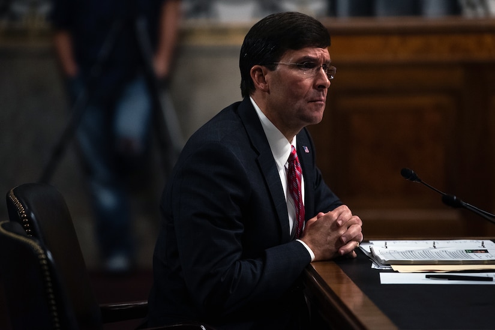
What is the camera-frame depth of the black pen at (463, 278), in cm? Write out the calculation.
Edges: (425, 277), (493, 278)
True size across the view: about 14.5 cm
Size in pixels = sqrt((493 - 425)^2 + (278 - 277)^2) = 68 px
Focal length: about 2680 px
Depth = focal length * true size / size in pixels = 2680 * 14.5 / 68 = 571.5 cm
